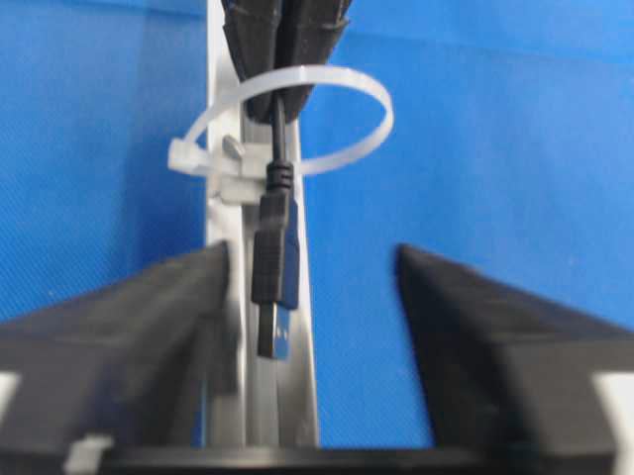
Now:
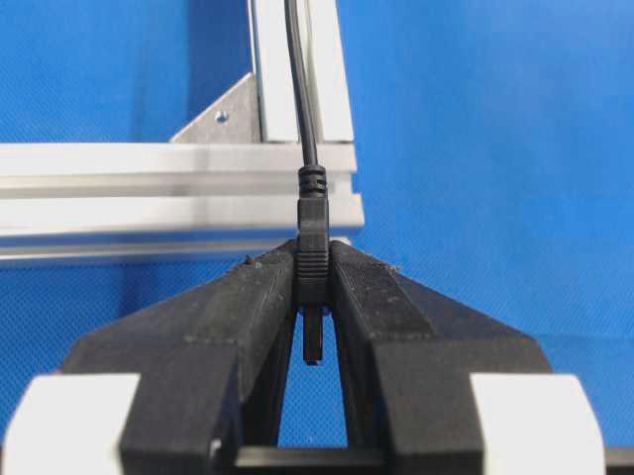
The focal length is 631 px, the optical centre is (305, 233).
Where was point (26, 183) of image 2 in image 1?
out of view
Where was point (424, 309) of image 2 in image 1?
on the gripper
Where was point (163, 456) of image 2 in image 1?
on the gripper
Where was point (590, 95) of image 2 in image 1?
out of view
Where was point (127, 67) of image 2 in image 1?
out of view
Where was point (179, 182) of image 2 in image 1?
out of view
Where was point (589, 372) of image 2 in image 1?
out of view
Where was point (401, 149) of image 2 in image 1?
out of view
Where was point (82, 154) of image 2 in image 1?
out of view
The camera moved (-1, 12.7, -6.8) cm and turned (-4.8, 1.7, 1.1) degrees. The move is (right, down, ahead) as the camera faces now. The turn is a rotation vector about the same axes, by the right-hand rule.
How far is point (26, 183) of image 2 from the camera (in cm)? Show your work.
Match in image 1: out of view, so can't triangulate
Estimated depth ≈ 18.5 cm
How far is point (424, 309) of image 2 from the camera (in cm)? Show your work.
Match in image 1: it moves with the camera, so can't triangulate
Estimated depth ≈ 9.3 cm
